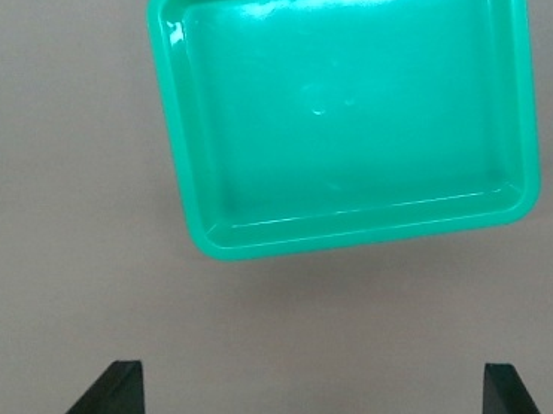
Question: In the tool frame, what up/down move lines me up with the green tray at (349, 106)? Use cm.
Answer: Up 7.7 centimeters

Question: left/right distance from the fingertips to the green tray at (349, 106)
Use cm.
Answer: Right 0.7 centimeters

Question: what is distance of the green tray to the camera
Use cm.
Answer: 55.2 centimeters

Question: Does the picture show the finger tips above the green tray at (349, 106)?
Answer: No

